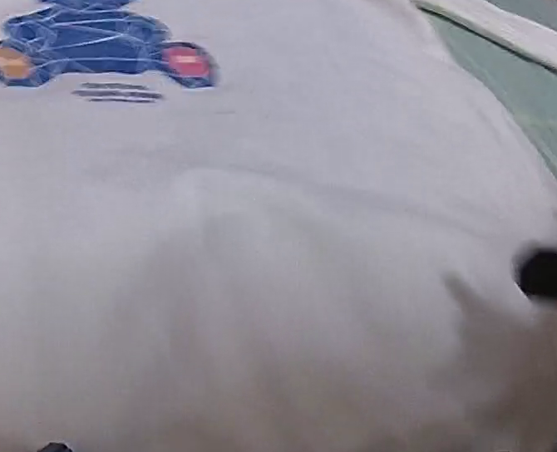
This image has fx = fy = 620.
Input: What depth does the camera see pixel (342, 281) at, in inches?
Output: 8.1
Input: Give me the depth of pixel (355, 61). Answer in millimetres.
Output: 323
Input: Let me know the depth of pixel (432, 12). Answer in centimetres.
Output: 44.7
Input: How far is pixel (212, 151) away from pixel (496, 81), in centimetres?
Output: 24.8
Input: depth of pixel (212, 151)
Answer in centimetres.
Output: 23.0
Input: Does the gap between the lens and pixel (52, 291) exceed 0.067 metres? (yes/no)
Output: yes
